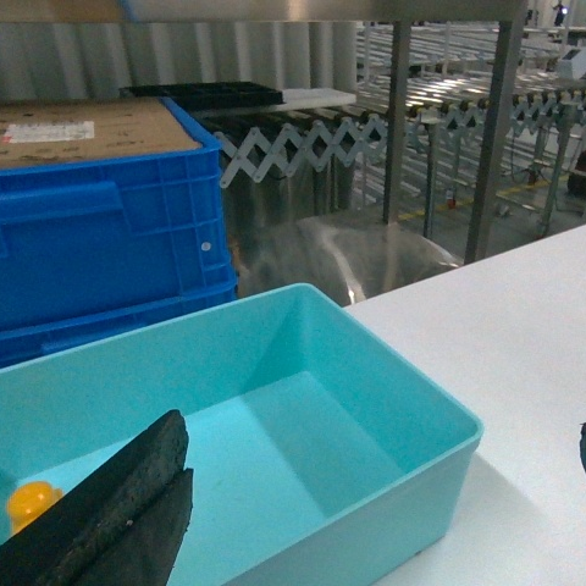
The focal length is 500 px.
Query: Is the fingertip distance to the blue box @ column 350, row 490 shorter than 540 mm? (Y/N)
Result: Y
